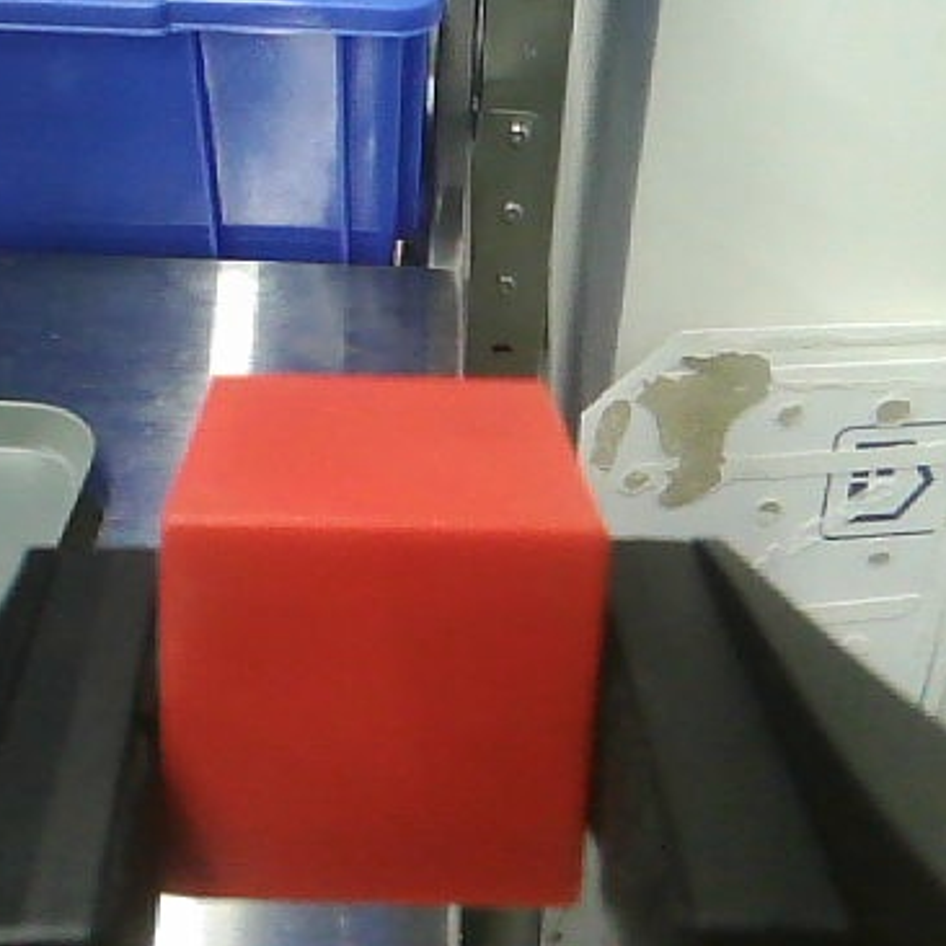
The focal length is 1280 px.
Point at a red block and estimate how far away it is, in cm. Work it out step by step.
Location: (386, 554)
Opposite edges: (162, 633), (599, 645)
Size in the image = √((599 − 162)² + (645 − 633)²) = 437 px
Real size ≈ 3.4 cm
Depth = focal length × real size ÷ size in the image = 1280 × 3.4 ÷ 437 = 10.0 cm
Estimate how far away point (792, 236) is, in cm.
83.8
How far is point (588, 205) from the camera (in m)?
0.968
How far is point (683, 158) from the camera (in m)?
0.826
